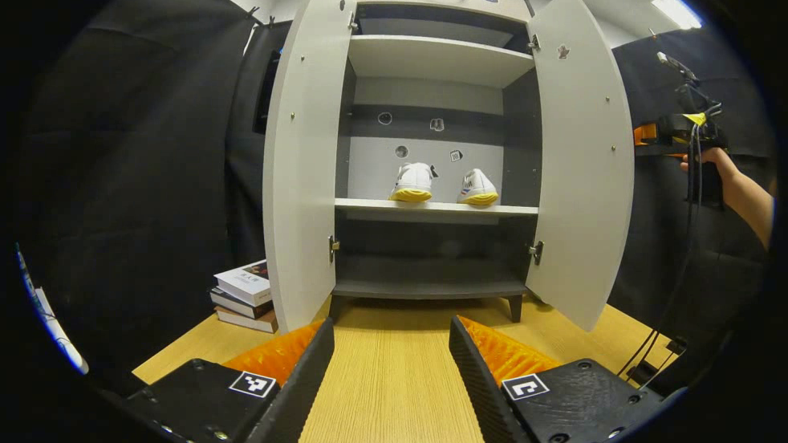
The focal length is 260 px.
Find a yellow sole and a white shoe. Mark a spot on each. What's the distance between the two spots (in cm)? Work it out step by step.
Yellow sole: at (406, 194), depth: about 43.9 cm
White shoe: at (477, 193), depth: about 46.2 cm
Gap in the image plane: about 13.4 cm
Depth gap = 46.2 - 43.9 = 2.3 cm
Straight-line distance = sqrt(gap in the image plane^2 + depth gap^2) = sqrt(13.4^2 + 2.3^2) = 13.6 cm
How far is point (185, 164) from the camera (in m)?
0.583
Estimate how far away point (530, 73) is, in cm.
48.6
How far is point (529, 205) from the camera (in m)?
0.551
